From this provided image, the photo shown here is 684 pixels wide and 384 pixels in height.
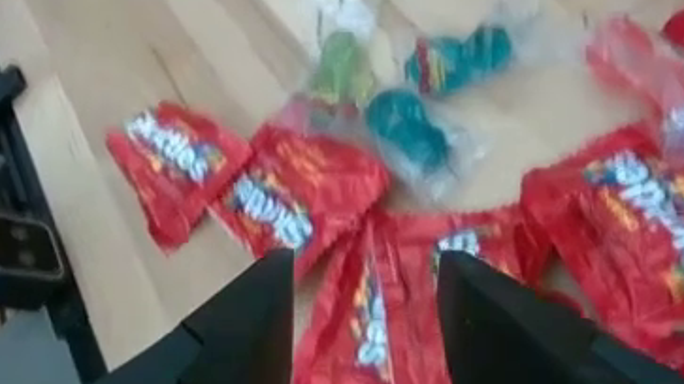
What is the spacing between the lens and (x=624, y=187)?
0.697 feet

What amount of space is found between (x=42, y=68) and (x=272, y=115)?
0.689 feet

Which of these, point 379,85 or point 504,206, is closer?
point 504,206

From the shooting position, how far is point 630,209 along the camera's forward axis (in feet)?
0.68

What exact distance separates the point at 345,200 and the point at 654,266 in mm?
121

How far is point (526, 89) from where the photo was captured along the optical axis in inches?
10.09

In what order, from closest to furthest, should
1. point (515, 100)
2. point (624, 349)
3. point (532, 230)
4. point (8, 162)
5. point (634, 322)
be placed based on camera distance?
point (624, 349)
point (634, 322)
point (532, 230)
point (515, 100)
point (8, 162)

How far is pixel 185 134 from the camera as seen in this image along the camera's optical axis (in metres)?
0.32

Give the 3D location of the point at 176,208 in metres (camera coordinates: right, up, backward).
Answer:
(-0.086, -0.008, -0.312)

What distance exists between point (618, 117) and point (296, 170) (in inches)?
5.33

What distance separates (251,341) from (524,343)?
0.03 metres

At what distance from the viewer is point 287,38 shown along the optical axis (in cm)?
32.3

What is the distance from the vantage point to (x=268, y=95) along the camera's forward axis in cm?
31.8

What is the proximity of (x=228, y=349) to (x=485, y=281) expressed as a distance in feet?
0.14

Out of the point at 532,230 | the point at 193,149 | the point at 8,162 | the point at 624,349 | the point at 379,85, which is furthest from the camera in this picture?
the point at 8,162

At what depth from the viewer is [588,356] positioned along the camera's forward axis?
6.9 centimetres

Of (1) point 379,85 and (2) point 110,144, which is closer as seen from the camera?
(1) point 379,85

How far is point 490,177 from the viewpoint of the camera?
0.829 ft

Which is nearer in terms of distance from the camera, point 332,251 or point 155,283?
point 332,251

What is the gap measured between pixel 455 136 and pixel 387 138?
29mm

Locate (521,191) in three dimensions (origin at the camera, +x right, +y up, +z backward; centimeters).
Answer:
(7.0, 0.1, -24.4)

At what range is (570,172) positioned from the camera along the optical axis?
229 millimetres

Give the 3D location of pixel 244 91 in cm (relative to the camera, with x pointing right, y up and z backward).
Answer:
(-5.3, 5.5, -32.6)
